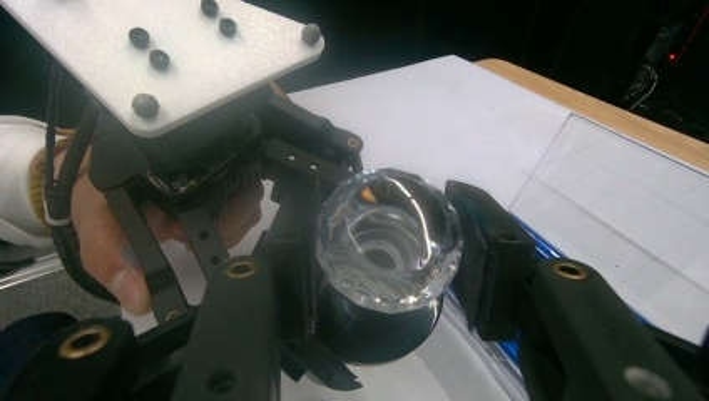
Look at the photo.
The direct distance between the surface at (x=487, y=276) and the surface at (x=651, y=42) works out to 1.970 metres.
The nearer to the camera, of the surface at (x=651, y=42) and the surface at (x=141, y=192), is the surface at (x=141, y=192).
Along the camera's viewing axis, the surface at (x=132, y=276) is 0.129 metres out.
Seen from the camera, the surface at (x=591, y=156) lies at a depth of 0.362 metres.
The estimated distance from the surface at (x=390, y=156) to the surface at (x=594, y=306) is 0.311 metres.
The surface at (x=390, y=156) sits 0.365 metres from the camera.
